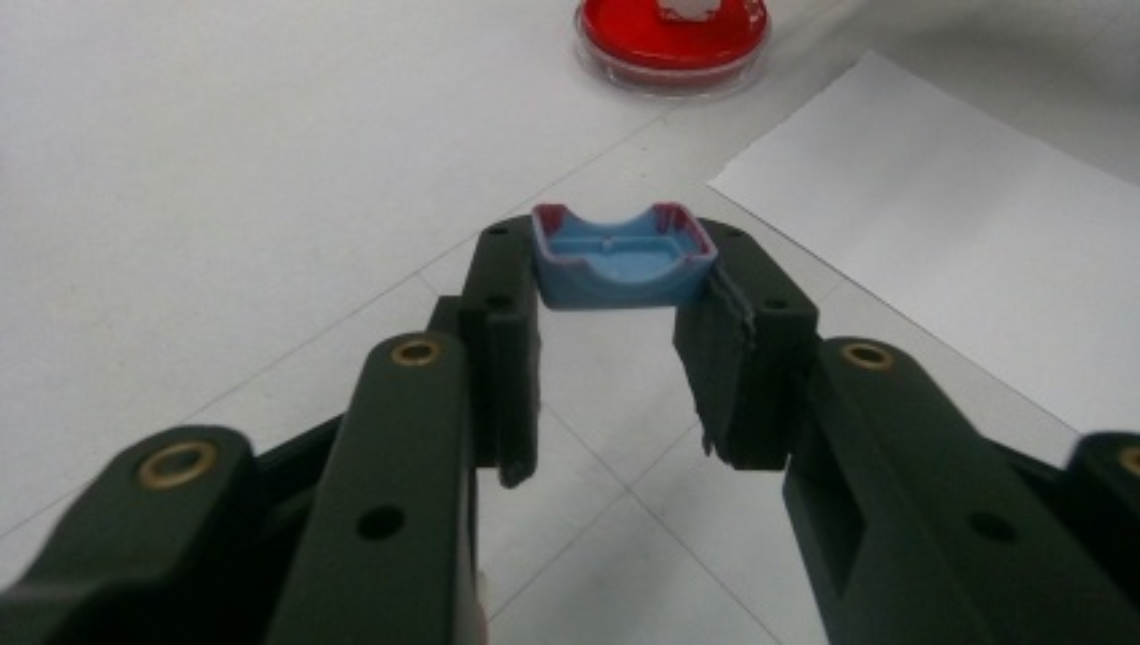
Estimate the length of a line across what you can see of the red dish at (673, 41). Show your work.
Physical size ≈ 6.8 cm
Opposite edges: (587, 44), (762, 44)
Size in pixels = 762 - 587 = 175 px
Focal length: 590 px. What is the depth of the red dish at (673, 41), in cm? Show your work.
Distance = focal length · physical size / size in pixels = 590 · 6.8 / 175 = 22.9 cm
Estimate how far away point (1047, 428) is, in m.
0.15
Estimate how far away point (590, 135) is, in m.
0.22
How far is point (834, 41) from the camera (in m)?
0.25
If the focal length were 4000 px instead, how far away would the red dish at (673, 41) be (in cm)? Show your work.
Distance = focal length · physical size / size in pixels = 4000 · 6.8 / 175 = 155.4 cm
